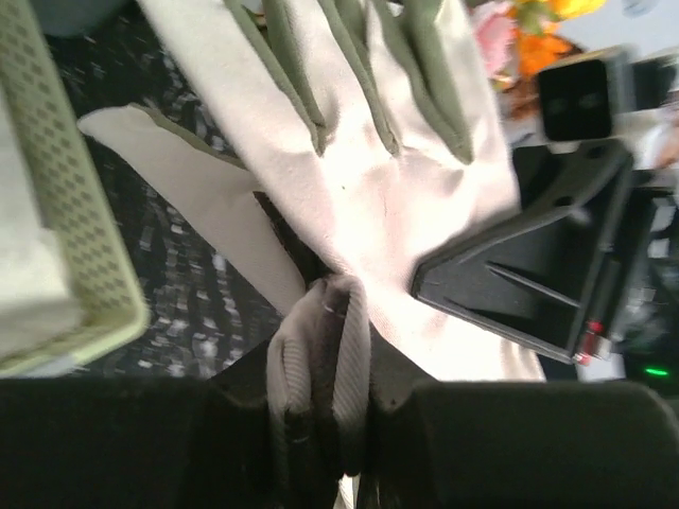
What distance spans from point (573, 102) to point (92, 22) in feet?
1.52

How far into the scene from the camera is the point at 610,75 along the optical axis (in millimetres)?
201

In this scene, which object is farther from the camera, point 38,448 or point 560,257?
point 560,257

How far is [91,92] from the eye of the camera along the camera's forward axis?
42.7cm

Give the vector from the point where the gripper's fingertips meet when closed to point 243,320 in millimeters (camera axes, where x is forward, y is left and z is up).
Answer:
(390, 113, -62)

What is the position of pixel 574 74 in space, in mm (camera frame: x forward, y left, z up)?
(213, -126, 95)

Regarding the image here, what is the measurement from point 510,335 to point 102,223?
0.31 meters

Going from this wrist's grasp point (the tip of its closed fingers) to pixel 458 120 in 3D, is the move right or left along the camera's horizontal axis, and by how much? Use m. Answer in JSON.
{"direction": "right", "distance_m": 0.050}

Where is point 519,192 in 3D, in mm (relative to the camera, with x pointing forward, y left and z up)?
(197, -90, 31)

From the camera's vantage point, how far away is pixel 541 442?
0.03 m

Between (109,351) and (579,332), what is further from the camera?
(109,351)

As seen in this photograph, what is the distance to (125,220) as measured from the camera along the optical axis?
0.43m

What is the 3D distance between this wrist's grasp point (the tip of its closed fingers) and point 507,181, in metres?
0.10

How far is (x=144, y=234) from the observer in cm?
44.7

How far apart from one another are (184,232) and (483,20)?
1.218 ft

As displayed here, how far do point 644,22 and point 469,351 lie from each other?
73.0 centimetres

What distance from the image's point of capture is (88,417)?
0.03 meters

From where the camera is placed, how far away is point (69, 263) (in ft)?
1.16

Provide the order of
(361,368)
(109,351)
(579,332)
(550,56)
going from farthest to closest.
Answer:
(550,56), (109,351), (579,332), (361,368)

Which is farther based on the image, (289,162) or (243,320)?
(243,320)

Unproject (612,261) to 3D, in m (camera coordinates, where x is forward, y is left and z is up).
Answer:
(0.177, -0.121, -0.001)

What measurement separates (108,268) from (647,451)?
0.37 m

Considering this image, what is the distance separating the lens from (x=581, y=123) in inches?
8.66

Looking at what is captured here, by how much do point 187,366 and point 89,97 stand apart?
0.30 m

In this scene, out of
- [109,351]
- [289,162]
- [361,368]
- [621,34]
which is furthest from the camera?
[621,34]

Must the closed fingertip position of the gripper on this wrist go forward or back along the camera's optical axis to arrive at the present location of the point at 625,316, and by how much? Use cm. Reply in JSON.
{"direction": "forward", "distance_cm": 3.1}

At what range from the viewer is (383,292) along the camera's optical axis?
5.73 inches
